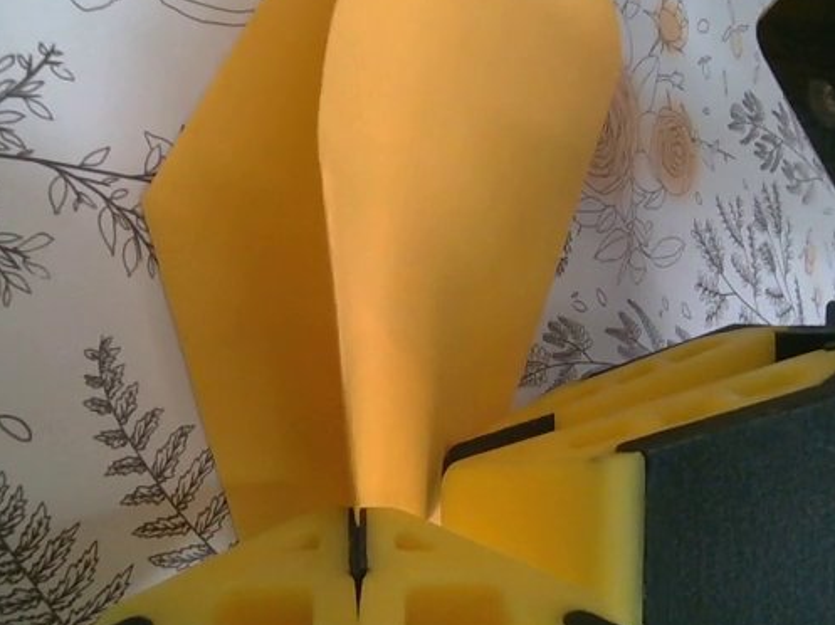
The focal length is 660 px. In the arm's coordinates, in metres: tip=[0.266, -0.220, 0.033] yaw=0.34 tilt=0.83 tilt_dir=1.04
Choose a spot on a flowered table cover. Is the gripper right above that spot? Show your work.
Flowered table cover: pixel (12, 54)
Spot straight below the gripper: (306, 521)
Offset right in the image ~ -0.042 m
Offset up in the image ~ 0.067 m
Image right, in the arm's axes = (cos(yaw), sin(yaw)) = (cos(0.34), sin(0.34)) = (0.943, 0.333)
Image up, in the arm's axes = (-sin(yaw), cos(yaw)) = (-0.333, 0.943)
Move = offset right * image right + offset up * image up = -0.042 * (0.943, 0.333) + 0.067 * (-0.333, 0.943) = (-0.062, 0.049) m
New position = tip + move = (0.266, -0.220) + (-0.062, 0.049) = (0.204, -0.171) m
Length of the move = sqrt((-0.062)**2 + 0.049**2) = 0.079 m
Lined up (within 0.02 m)? 0.079 >= 0.02, so no
